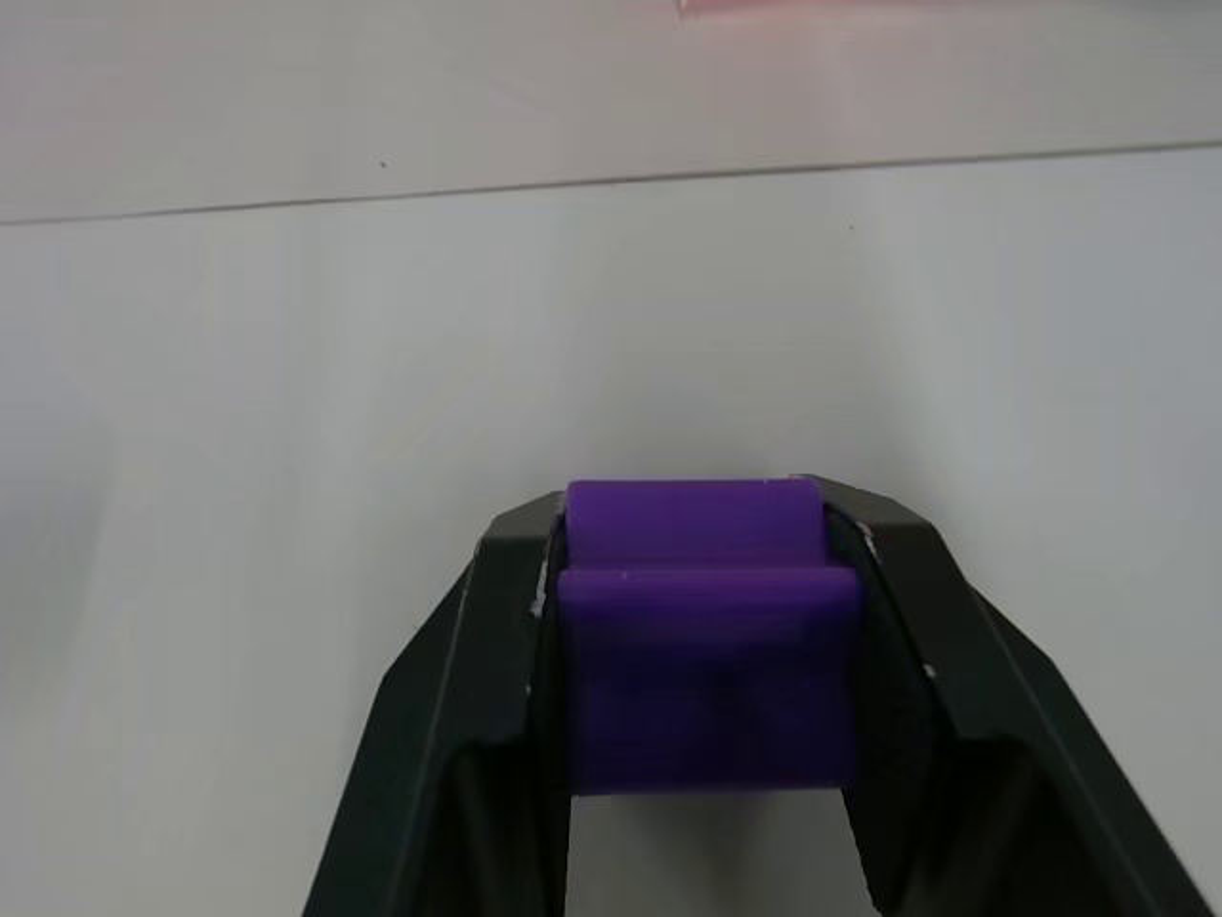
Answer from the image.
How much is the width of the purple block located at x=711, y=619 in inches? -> 1.1 inches
